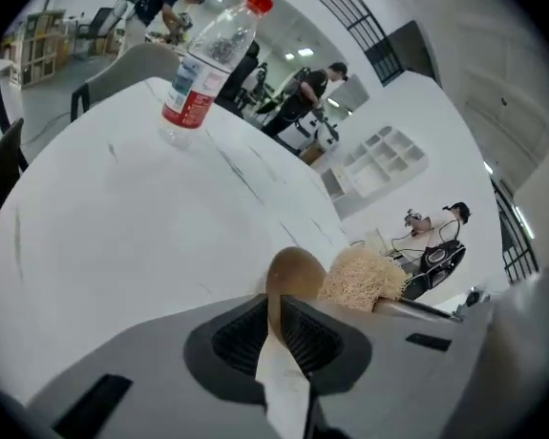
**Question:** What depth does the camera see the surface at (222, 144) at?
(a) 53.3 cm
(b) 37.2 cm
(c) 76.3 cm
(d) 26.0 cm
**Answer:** d

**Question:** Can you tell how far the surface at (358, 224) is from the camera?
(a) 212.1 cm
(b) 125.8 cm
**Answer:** a

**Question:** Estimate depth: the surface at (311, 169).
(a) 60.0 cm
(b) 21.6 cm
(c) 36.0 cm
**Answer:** a

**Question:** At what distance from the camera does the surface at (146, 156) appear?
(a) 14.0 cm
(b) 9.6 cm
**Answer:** a

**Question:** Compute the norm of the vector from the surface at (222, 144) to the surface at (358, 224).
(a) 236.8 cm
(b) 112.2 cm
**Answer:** a

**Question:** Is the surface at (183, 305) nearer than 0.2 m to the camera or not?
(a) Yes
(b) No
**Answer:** a

